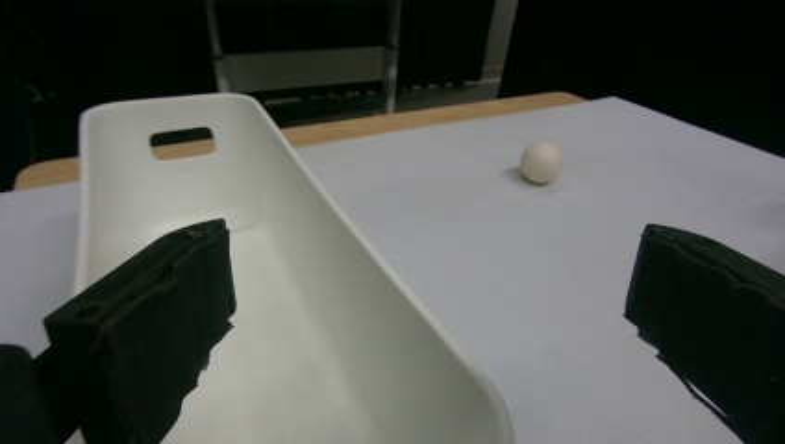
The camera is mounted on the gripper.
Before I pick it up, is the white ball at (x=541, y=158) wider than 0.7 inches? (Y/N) Y
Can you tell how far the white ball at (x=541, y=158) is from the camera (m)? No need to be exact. Looks like 0.38 meters.
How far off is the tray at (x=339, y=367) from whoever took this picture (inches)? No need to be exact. Looks like 8 inches.
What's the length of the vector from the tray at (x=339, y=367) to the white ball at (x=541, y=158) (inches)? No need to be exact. It's about 11 inches.
